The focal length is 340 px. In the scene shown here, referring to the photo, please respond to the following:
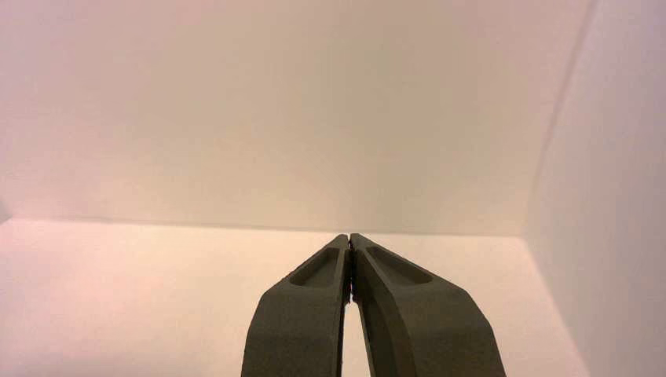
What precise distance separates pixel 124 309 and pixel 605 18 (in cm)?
71.7

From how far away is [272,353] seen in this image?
69 mm

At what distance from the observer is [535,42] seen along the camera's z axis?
39.3 centimetres

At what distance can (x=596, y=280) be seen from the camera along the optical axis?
390 mm

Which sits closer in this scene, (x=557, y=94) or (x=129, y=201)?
(x=557, y=94)

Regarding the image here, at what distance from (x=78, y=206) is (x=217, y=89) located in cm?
36.1

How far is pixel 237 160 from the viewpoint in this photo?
20.11 inches

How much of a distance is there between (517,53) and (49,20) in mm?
578

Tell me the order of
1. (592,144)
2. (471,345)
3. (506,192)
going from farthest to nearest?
(506,192) > (592,144) > (471,345)

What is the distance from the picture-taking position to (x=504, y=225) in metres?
0.54

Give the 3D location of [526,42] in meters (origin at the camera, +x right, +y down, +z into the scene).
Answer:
(0.232, -0.171, 0.393)

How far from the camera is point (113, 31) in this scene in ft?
1.36

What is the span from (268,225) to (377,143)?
239 mm

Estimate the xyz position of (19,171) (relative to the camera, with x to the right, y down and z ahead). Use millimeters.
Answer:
(-519, -25, 551)

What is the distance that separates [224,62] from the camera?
42.7 cm

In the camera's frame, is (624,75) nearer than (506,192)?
Yes

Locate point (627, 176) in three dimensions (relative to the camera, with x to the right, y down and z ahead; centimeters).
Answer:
(30.7, -1.1, 34.4)

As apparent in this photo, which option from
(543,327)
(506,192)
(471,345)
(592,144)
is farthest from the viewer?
(506,192)

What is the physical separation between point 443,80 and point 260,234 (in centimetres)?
38.0

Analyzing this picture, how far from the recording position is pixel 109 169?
534mm

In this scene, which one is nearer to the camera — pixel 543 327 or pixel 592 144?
pixel 592 144

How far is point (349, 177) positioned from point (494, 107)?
219 mm

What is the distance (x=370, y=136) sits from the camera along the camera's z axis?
470 millimetres
